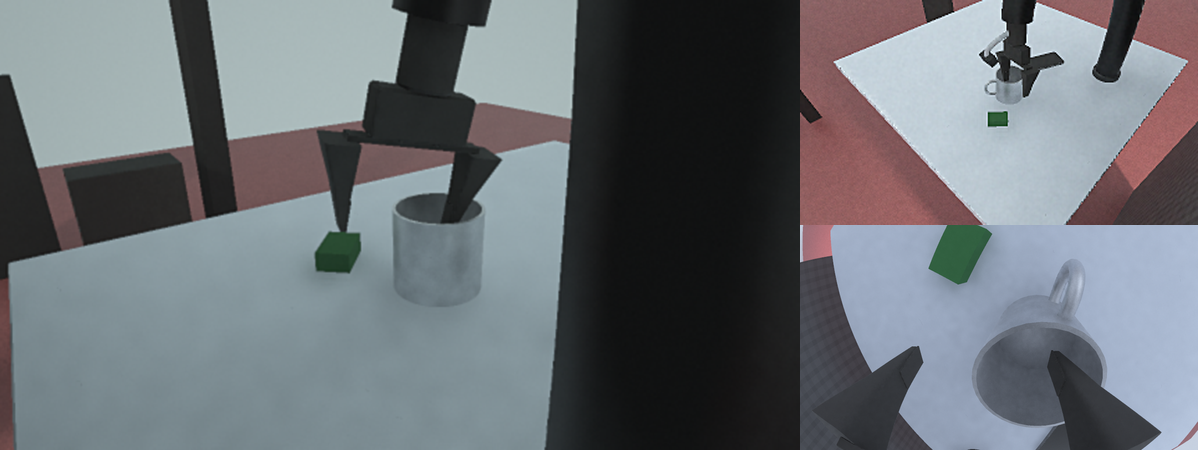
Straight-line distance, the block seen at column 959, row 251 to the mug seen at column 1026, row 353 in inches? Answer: 4.9 in.
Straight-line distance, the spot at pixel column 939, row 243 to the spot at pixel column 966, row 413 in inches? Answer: 9.9 in.
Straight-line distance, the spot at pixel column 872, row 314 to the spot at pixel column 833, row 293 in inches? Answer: 11.6 in.
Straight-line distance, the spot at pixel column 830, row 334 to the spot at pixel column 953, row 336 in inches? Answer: 16.3 in.
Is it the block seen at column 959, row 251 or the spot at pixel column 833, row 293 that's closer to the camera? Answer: The block seen at column 959, row 251.
